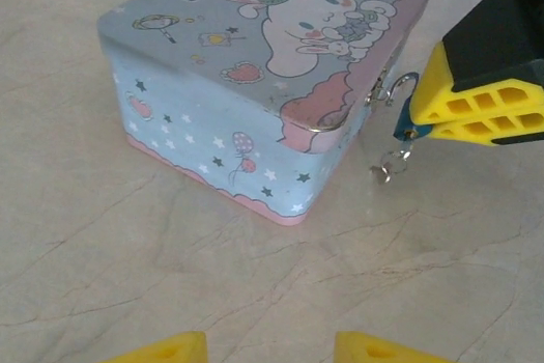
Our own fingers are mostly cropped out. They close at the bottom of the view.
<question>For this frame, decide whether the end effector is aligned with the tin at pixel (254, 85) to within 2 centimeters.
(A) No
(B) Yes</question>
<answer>A</answer>
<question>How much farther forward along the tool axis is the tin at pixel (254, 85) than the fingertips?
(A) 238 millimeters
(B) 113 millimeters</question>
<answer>B</answer>
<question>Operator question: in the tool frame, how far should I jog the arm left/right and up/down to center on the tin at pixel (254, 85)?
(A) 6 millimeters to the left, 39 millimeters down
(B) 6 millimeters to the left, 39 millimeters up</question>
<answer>B</answer>
